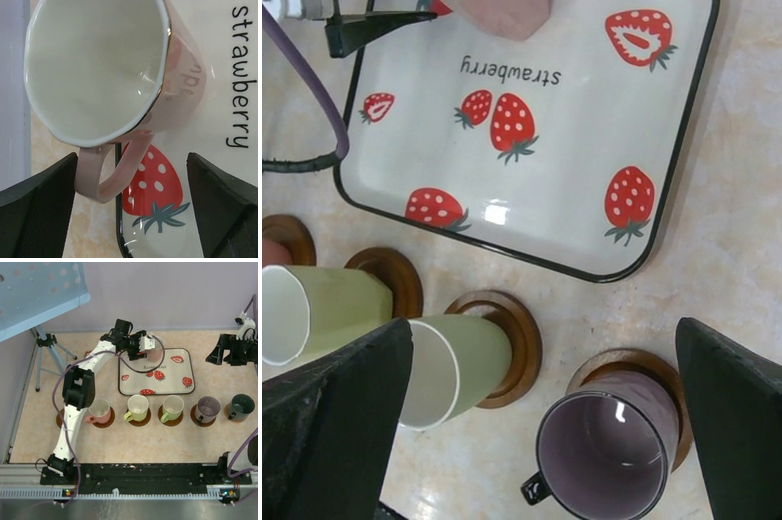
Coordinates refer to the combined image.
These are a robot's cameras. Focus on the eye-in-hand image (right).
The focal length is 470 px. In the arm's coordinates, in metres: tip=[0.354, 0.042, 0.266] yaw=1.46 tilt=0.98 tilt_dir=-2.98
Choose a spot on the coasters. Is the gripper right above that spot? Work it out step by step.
Coasters: at (524, 336)
Where the gripper would land: (664, 303)
Error right in the picture ~ -0.121 m
Error up in the picture ~ -0.031 m
Picture right, in the arm's axes = (cos(yaw), sin(yaw)) = (cos(1.46), sin(1.46)) = (0.111, 0.994)
Picture up, in the arm's axes = (-sin(yaw), cos(yaw)) = (-0.994, 0.111)
Move = error right * picture right + error up * picture up = -0.121 * (0.111, 0.994) + (-0.031) * (-0.994, 0.111) = (0.017, -0.124) m
Target = tip + move = (0.354, 0.042) + (0.017, -0.124) = (0.371, -0.082) m
Distance to move = sqrt(0.017**2 + (-0.124)**2) = 0.125 m
Lined up (within 0.02 m)? 0.125 >= 0.02, so no
